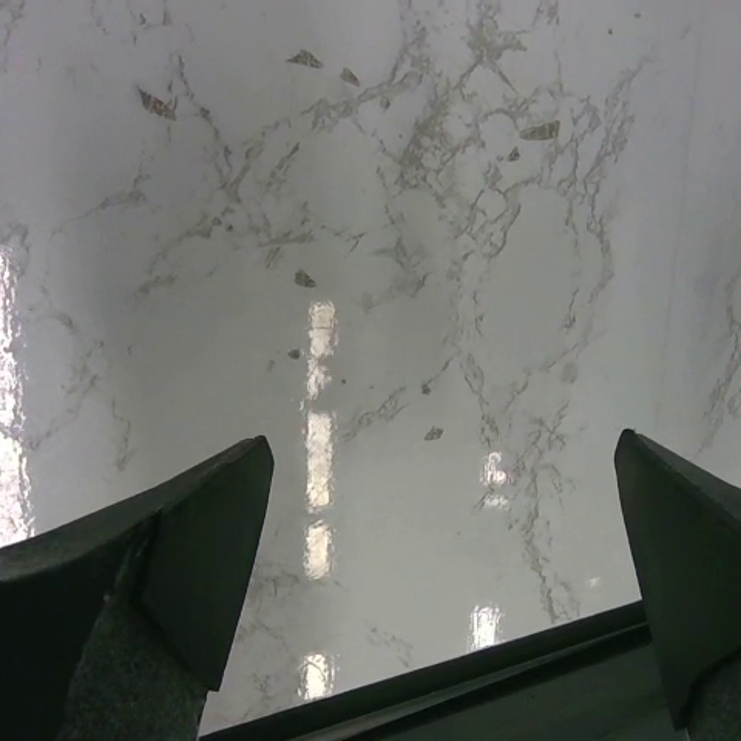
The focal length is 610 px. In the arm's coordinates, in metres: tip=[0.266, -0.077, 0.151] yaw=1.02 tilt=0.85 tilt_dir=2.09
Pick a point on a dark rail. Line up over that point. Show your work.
Dark rail: at (562, 656)
Going straight down, the gripper lands at: (292, 371)
Offset right in the picture: about 0.174 m
Offset up in the picture: about -0.209 m
Picture right, in the arm's axes = (cos(yaw), sin(yaw)) = (cos(1.02), sin(1.02)) = (0.523, 0.852)
Picture up, in the arm's axes = (-sin(yaw), cos(yaw)) = (-0.852, 0.523)
Move = offset right * picture right + offset up * picture up = 0.174 * (0.523, 0.852) + (-0.209) * (-0.852, 0.523) = (0.269, 0.039) m
New position = tip + move = (0.266, -0.077) + (0.269, 0.039) = (0.535, -0.038) m
Length of the move = sqrt(0.269^2 + 0.039^2) = 0.272 m
Already lined up (within 0.02 m)? 0.272 >= 0.02, so no
